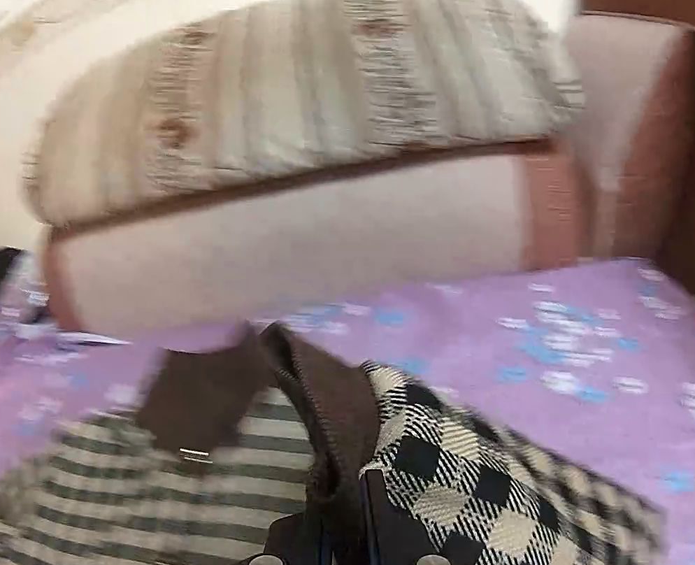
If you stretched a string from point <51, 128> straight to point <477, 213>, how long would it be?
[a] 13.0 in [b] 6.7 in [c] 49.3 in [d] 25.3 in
[d]
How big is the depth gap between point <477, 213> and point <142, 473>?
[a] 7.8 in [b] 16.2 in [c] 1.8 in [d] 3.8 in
[a]
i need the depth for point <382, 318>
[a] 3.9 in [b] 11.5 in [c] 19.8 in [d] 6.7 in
[c]
